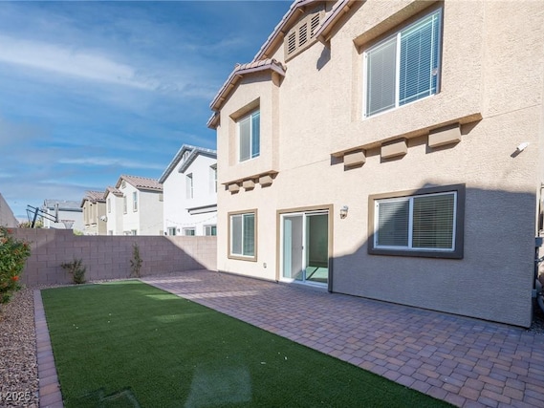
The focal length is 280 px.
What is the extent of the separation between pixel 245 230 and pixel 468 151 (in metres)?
9.27

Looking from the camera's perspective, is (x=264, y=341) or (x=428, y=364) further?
(x=264, y=341)

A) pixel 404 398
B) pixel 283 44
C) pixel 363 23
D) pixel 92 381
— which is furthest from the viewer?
pixel 283 44

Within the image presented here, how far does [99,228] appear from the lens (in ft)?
120

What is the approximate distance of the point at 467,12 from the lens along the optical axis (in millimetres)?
5853

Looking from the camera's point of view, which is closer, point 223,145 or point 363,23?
point 363,23

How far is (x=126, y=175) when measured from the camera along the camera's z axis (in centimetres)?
2912

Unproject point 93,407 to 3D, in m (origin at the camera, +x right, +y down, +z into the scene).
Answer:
(-2.00, 2.29, 3.21)

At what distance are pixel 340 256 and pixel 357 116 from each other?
4.30 m

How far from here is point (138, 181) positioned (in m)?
28.6

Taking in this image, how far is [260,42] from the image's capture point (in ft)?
40.1

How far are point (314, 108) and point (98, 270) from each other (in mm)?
11407

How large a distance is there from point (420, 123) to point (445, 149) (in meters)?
0.84

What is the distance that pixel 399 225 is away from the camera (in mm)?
7245

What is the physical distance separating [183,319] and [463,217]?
264 inches

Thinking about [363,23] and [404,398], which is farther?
[363,23]

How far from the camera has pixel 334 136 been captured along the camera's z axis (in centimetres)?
853

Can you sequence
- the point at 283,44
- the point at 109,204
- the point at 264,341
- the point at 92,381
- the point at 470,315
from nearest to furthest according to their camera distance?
the point at 92,381
the point at 264,341
the point at 470,315
the point at 283,44
the point at 109,204

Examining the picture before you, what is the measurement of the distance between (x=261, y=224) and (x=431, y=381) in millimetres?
8698

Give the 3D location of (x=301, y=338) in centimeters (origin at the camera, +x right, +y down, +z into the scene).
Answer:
(56, 249, 512)

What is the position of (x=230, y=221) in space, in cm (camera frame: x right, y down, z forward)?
(-201, 85, 1384)

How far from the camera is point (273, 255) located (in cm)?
1112

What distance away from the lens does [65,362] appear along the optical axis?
4.34 m
